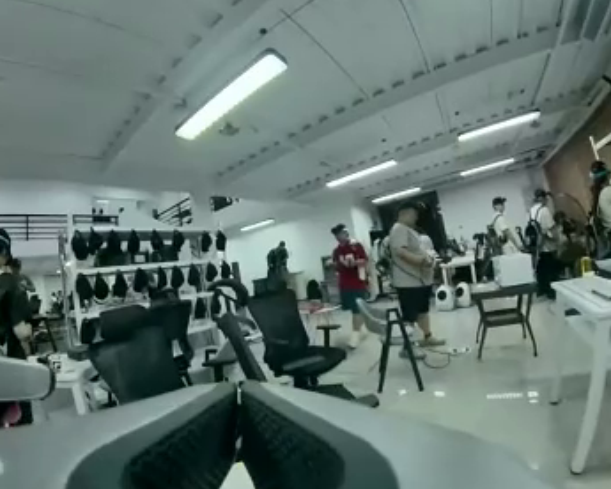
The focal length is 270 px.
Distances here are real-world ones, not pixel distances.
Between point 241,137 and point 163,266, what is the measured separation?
6.271ft

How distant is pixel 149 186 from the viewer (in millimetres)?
3378

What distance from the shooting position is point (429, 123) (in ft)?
12.82

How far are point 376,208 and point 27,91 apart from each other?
19.919 ft

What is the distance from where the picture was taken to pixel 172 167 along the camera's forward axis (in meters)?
3.52

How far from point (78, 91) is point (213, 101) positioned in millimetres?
1224

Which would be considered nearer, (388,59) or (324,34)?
(324,34)

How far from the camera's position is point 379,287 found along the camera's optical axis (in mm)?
6424

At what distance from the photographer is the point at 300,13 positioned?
5.402 feet

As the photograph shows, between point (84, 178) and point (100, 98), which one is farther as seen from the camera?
point (84, 178)

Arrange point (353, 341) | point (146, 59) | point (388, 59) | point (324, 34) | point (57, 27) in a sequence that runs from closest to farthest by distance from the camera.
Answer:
point (57, 27), point (146, 59), point (324, 34), point (388, 59), point (353, 341)

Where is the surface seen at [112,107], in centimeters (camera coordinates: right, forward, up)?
(-174.8, 193.9, 134.6)

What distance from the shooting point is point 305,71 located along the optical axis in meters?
2.33

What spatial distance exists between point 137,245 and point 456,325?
429.9 cm

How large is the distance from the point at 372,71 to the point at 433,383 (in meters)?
2.98

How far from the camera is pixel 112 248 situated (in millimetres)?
2228

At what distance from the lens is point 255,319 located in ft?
7.27

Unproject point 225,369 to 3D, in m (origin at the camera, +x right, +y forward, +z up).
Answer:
(-0.485, 1.568, -0.811)

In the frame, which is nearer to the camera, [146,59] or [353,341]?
[146,59]

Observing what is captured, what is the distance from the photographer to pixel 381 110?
2.98 metres

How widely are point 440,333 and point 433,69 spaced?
10.355ft

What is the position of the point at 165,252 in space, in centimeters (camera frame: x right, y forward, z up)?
(-160.3, 280.1, -9.0)

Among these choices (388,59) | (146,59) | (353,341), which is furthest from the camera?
(353,341)
